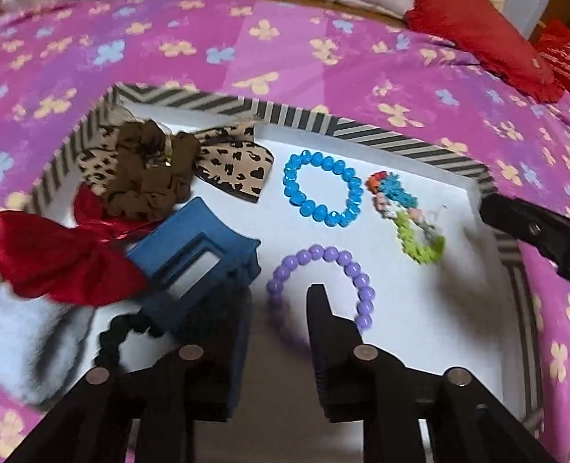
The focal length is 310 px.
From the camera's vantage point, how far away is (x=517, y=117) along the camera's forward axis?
38.3 cm

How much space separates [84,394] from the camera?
2.26 inches

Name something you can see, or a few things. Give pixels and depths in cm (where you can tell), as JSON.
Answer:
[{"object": "leopard bow", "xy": [230, 163], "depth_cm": 20.3}, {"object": "blue bead bracelet", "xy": [321, 188]}, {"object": "multicoloured bracelet", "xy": [412, 223]}, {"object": "black hair tie", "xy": [114, 335]}, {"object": "purple bead bracelet", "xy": [361, 279]}, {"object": "brown scrunchie", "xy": [144, 178], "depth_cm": 16.5}]

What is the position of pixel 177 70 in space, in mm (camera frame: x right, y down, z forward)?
(-113, -168, 281)

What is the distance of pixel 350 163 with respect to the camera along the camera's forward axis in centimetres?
24.4

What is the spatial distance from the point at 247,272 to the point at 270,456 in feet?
0.333

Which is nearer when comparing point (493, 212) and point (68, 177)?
point (493, 212)

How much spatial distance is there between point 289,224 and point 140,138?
113 mm

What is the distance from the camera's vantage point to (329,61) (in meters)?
0.300

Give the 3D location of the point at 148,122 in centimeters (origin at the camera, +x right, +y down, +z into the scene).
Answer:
(-8.9, -7.0, 18.0)

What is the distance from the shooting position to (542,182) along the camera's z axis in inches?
12.13

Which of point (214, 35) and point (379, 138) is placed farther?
point (214, 35)

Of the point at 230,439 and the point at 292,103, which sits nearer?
the point at 230,439

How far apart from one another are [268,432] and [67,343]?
11.4 cm

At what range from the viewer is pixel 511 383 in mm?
156

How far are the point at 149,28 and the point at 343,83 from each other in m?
0.275

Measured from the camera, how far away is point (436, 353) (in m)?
0.177

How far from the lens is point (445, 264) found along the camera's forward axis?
21.2cm
